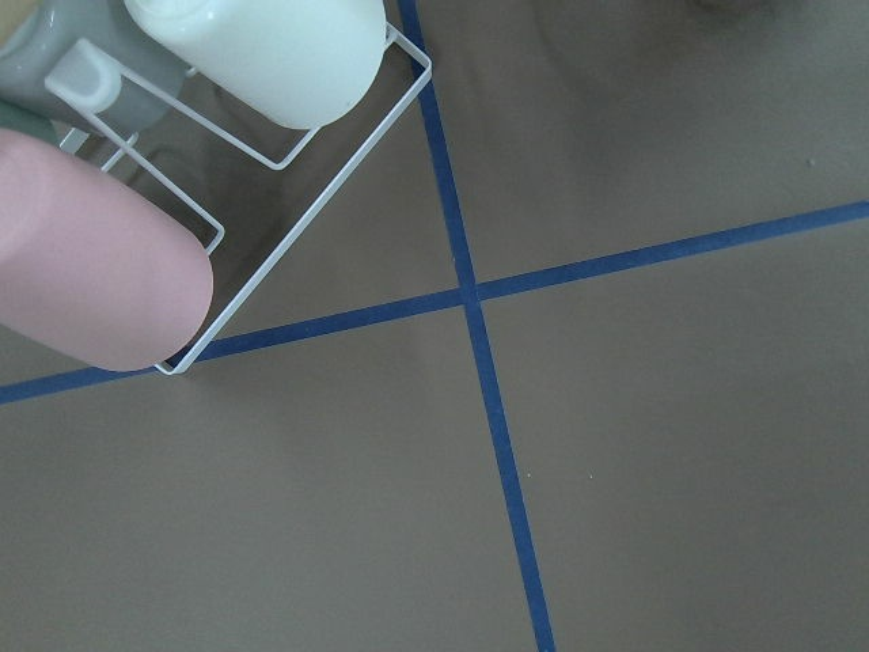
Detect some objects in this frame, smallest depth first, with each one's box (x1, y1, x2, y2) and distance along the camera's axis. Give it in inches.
1. gray mug: [0, 0, 187, 136]; 8.1 in
2. pink cup: [0, 129, 213, 371]; 9.1 in
3. white cup: [125, 0, 386, 129]; 9.5 in

